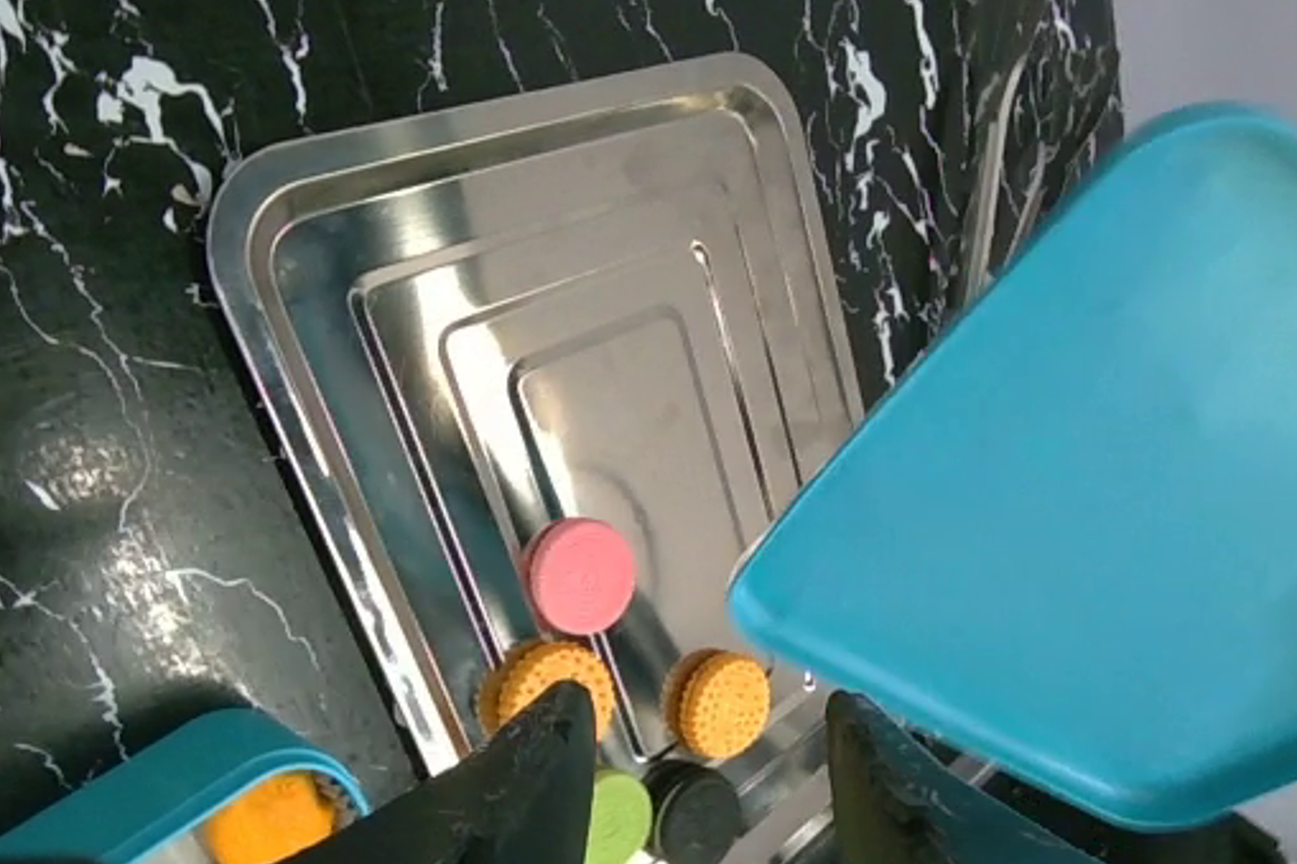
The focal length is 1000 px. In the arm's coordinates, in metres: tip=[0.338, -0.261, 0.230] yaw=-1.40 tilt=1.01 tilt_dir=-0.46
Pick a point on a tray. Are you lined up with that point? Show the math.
Tray: pixel (421, 256)
Going straight down, the gripper lands at: (239, 569)
Error right in the picture ≈ 0.061 m
Error up in the picture ≈ 0.102 m
Picture right, in the arm's axes = (cos(yaw), sin(yaw)) = (cos(-1.40), sin(-1.40)) = (0.170, -0.985)
Picture up, in the arm's axes = (-sin(yaw), cos(yaw)) = (0.985, 0.170)
Move = error right · picture right + error up · picture up = 0.061 · (0.170, -0.985) + 0.102 · (0.985, 0.170) = (0.111, -0.043) m
New position = tip + move = (0.338, -0.261) + (0.111, -0.043) = (0.449, -0.304) m
Length of the move = √(0.111² + (-0.043)²) = 0.119 m
Lined up (within 0.02 m)? 0.119 ≥ 0.02, so no
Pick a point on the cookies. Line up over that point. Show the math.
Cookies: pixel (584, 574)
Going straight down, the gripper lands at: (239, 569)
Error right in the picture ≈ 0.123 m
Error up in the picture ≈ -0.009 m
Picture right, in the arm's axes = (cos(yaw), sin(yaw)) = (cos(-1.40), sin(-1.40)) = (0.170, -0.985)
Picture up, in the arm's axes = (-sin(yaw), cos(yaw)) = (0.985, 0.170)
Move = error right · picture right + error up · picture up = 0.123 · (0.170, -0.985) + (-0.009) · (0.985, 0.170) = (0.012, -0.123) m
New position = tip + move = (0.338, -0.261) + (0.012, -0.123) = (0.350, -0.384) m
Length of the move = √(0.012² + (-0.123)²) = 0.124 m
Already lined up (within 0.02 m)? 0.124 ≥ 0.02, so no
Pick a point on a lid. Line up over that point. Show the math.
Lid: pixel (1132, 561)
Going straight down, the gripper lands at: (239, 569)
Error right in the picture ≈ 0.128 m
Error up in the picture ≈ 0.013 m
Picture right, in the arm's axes = (cos(yaw), sin(yaw)) = (cos(-1.40), sin(-1.40)) = (0.170, -0.985)
Picture up, in the arm's axes = (-sin(yaw), cos(yaw)) = (0.985, 0.170)
Move = error right · picture right + error up · picture up = 0.128 · (0.170, -0.985) + 0.013 · (0.985, 0.170) = (0.035, -0.124) m
New position = tip + move = (0.338, -0.261) + (0.035, -0.124) = (0.373, -0.385) m
Length of the move = √(0.035² + (-0.124)²) = 0.129 m
Already lined up (within 0.02 m)? 0.129 ≥ 0.02, so no
